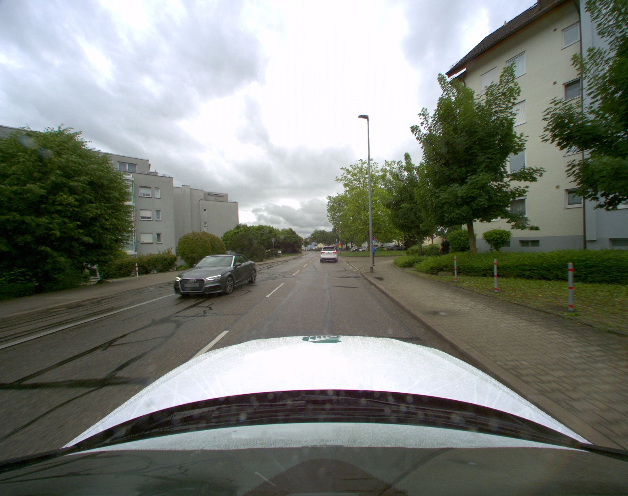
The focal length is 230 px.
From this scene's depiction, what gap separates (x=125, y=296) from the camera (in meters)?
8.89

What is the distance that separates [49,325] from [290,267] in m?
14.1

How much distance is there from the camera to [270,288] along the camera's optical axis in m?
8.94

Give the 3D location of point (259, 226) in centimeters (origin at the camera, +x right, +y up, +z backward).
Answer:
(-1065, 366, -4276)

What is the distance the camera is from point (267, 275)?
1346 centimetres

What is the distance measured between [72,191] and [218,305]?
9.45m

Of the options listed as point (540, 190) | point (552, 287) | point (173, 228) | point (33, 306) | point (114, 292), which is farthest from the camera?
point (173, 228)

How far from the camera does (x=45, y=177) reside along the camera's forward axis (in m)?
9.73

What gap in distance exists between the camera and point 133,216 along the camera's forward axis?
1318 centimetres

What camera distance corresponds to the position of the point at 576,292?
5798 mm

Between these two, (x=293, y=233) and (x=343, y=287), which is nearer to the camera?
(x=343, y=287)

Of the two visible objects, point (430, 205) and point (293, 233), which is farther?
point (293, 233)

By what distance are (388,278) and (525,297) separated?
522 centimetres

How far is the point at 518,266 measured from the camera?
8185mm

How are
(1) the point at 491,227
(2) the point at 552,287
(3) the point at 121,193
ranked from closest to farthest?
(2) the point at 552,287, (3) the point at 121,193, (1) the point at 491,227

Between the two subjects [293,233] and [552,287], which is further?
[293,233]

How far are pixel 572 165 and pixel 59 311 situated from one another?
640 inches

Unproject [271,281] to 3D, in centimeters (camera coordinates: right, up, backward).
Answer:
(-223, -162, -1121)

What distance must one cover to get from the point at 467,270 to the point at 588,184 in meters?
4.32

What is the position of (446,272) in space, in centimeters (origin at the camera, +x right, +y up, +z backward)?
(549, -111, -1009)

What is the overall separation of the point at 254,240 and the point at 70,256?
60.5ft

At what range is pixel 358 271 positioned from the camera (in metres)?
14.4

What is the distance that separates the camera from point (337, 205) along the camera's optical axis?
49082mm
